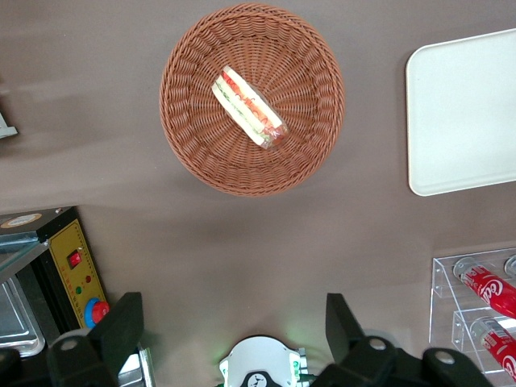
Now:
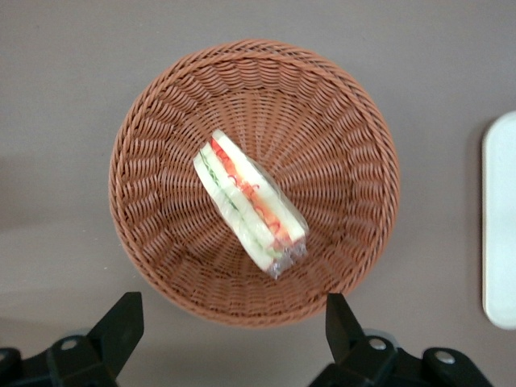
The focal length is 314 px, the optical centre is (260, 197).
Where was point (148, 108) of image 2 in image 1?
[182, 53]
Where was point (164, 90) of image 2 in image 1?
[191, 40]
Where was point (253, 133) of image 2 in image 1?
[250, 67]
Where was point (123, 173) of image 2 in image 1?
[168, 97]
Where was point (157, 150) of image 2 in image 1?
[187, 82]
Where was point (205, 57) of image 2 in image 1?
[216, 16]
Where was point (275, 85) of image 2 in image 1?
[263, 33]
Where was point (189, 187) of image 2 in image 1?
[209, 107]
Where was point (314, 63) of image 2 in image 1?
[287, 17]
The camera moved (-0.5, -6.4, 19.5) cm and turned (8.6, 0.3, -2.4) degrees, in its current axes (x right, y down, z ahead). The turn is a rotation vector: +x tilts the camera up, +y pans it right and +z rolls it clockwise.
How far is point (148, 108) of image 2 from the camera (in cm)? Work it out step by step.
Match in image 1: (182, 53)
Lens distortion: small
Without the rotation = (182, 53) rotated by (-8.6, -0.3, 2.4) degrees = (189, 104)
Parallax in x = 189 - 148 = 41 px
Pixels from centre = 189 - 260 = -71 px
Depth = (focal length * move right - pixels from centre * move ahead) / parallax = (314 * (-0.5) - (-71) * 19.5) / 41 = (-157 - (-1384.5)) / 41 = 1227.5 / 41 = 29.9 cm
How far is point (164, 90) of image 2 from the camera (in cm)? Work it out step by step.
Match in image 1: (191, 40)
Lens distortion: small
Without the rotation = (191, 40) rotated by (-8.6, -0.3, 2.4) degrees = (199, 92)
Parallax in x = 199 - 164 = 35 px
Pixels from centre = 199 - 260 = -61 px
Depth = (focal length * move right - pixels from centre * move ahead) / parallax = (314 * (-0.5) - (-61) * 19.5) / 35 = (-157 - (-1189.5)) / 35 = 1032.5 / 35 = 29.5 cm
